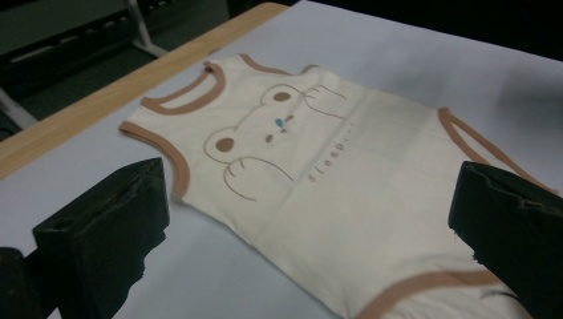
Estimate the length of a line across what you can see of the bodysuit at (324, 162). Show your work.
Physical span ≈ 43.1 cm
Edges: (202, 74), (517, 302)
Span in the image = √((517 − 202)² + (302 − 74)²) = 389 px
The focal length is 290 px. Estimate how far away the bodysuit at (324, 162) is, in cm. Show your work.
Depth = focal length × physical span ÷ span in the image = 290 × 43.1 ÷ 389 = 32.1 cm
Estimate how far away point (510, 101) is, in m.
0.380
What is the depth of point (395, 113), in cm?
36.3
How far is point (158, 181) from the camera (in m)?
0.081
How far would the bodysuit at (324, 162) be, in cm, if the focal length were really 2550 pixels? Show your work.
Depth = focal length × physical span ÷ span in the image = 2550 × 43.1 ÷ 389 = 282.5 cm
